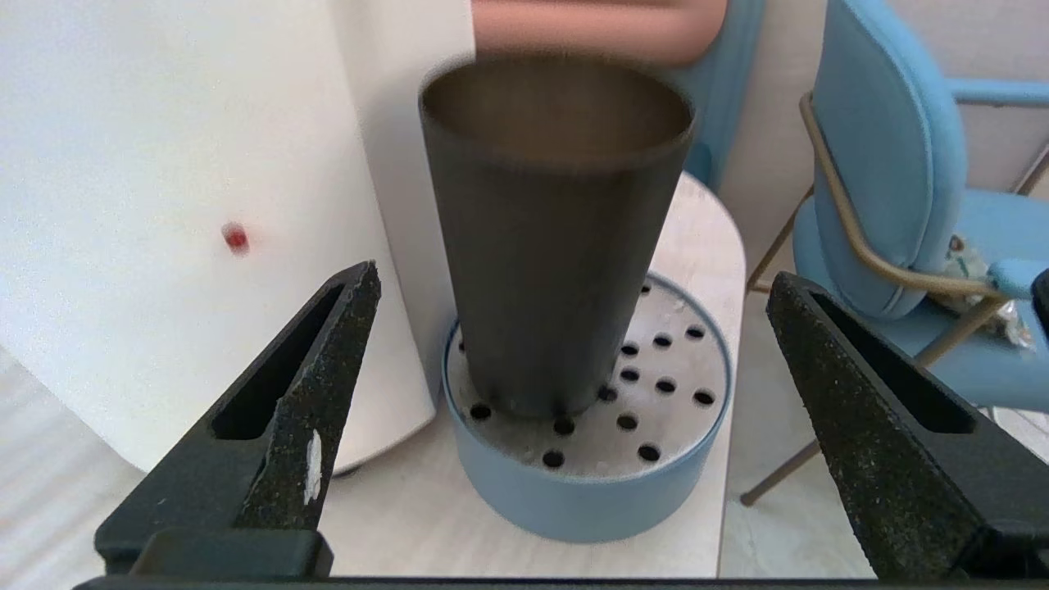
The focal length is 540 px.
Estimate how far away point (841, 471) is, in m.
0.092
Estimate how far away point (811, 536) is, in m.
0.954
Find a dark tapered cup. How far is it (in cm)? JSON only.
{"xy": [559, 129], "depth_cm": 18.1}
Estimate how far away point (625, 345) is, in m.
0.237
